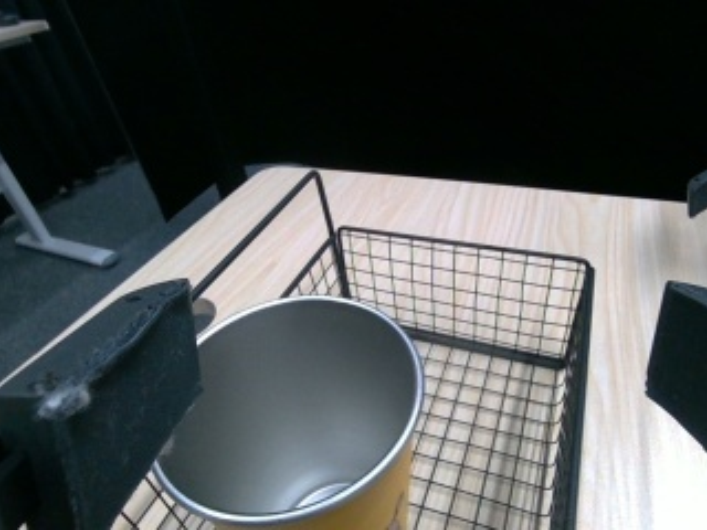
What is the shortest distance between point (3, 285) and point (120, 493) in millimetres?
2018

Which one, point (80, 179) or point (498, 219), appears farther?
point (80, 179)

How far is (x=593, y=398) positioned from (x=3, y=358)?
1601 mm

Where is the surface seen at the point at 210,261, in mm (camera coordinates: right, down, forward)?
(-126, -3, 434)

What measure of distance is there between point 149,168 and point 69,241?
589 mm

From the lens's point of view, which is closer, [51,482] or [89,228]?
[51,482]

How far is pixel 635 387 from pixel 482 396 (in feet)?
0.283

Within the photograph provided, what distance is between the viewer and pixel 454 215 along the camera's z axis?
0.436 m

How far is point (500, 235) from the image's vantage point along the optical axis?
0.400 meters

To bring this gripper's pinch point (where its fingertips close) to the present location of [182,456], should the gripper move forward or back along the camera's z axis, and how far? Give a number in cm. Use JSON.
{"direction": "forward", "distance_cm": 4.8}

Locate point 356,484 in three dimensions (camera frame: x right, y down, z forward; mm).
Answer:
(1, 55, 120)

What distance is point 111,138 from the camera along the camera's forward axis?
2.372m

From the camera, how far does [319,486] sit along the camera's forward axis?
24.0 cm

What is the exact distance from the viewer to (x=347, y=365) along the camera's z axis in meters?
0.191

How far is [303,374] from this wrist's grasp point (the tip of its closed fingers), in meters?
0.100

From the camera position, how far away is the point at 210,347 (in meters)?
0.175

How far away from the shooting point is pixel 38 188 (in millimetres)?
2121

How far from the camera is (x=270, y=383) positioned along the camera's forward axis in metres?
0.197

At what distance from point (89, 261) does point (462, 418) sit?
67.62 inches

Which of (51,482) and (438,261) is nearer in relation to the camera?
(51,482)

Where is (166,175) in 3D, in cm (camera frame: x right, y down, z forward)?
(-56.1, -27.1, 148.0)

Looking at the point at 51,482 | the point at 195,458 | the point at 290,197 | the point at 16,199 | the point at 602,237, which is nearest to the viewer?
the point at 51,482

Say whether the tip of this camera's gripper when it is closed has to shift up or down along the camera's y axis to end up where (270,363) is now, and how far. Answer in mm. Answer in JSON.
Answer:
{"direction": "down", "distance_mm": 31}

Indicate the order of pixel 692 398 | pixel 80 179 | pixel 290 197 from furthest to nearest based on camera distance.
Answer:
pixel 80 179
pixel 290 197
pixel 692 398

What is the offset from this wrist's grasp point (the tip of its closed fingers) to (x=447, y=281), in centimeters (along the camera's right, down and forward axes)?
(5.6, 0.5, 25.0)

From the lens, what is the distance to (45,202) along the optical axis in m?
2.170

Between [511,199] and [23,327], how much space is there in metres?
1.576
